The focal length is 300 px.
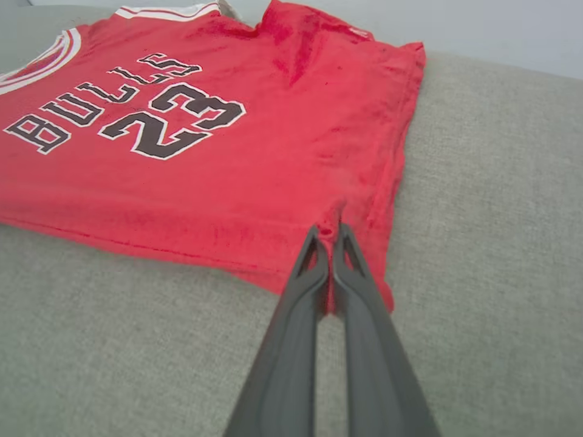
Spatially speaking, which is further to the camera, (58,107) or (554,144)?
(58,107)

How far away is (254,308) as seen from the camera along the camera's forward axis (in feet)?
0.549

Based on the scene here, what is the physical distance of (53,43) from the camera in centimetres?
38.0

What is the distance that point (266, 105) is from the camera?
0.251 m

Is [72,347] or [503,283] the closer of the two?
[503,283]

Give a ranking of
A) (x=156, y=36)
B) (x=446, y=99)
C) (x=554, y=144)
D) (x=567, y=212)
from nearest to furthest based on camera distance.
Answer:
1. (x=567, y=212)
2. (x=554, y=144)
3. (x=446, y=99)
4. (x=156, y=36)

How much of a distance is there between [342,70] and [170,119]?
0.152 metres

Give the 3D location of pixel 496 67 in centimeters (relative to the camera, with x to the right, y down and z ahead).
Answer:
(21.1, -15.7, 27.9)

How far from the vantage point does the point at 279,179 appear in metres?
0.194

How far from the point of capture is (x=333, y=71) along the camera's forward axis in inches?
10.36

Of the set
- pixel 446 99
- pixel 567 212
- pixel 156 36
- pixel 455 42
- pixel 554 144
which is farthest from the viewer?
pixel 455 42

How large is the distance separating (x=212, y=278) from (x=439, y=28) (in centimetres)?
48.0

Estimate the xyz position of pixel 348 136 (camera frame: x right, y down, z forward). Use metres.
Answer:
(0.042, -0.059, 0.212)

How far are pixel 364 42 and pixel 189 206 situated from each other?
24.0cm

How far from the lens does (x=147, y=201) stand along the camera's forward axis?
18.9 centimetres

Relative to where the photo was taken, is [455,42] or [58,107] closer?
[58,107]

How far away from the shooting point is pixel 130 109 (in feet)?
0.867

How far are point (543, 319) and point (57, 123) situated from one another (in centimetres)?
37.2

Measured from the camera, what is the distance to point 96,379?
16.5cm

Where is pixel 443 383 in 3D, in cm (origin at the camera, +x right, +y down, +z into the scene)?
(7.4, 8.1, 13.6)

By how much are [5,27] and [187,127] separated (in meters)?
0.445

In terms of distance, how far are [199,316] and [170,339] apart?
18 mm

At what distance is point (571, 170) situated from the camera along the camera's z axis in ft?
0.621
